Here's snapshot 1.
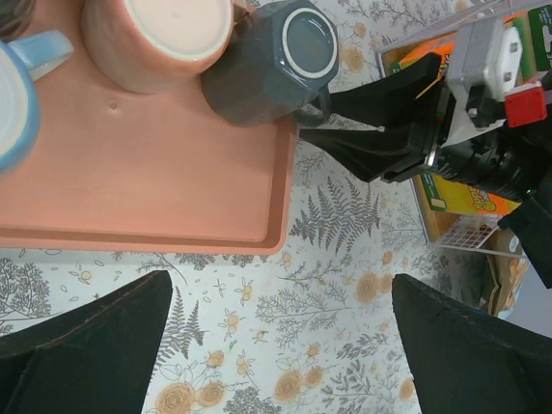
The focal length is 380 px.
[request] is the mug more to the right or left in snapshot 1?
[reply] left
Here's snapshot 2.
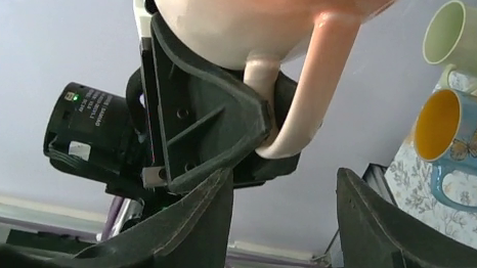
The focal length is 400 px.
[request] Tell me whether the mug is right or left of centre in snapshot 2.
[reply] right
